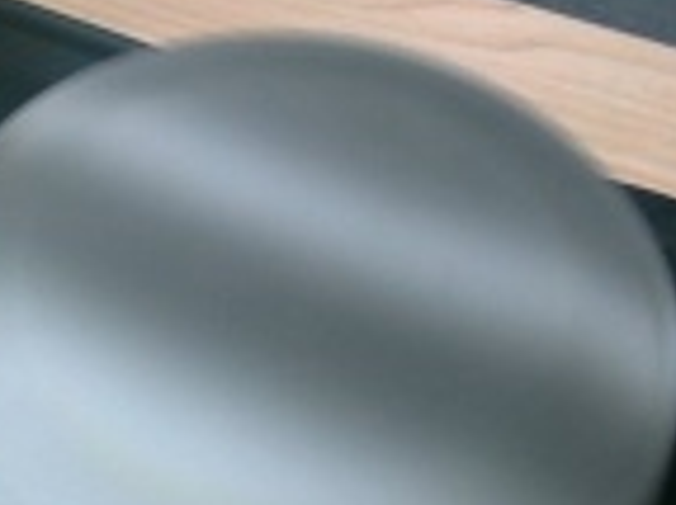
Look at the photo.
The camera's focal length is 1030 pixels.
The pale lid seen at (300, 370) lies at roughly 8.0 cm from the camera.
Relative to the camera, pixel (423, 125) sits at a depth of 9.7 cm.
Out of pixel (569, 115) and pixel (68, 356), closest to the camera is pixel (68, 356).
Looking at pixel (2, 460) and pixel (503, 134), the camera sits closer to pixel (2, 460).
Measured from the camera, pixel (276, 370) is 7.9 cm away.
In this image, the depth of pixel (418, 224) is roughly 9.0 cm.
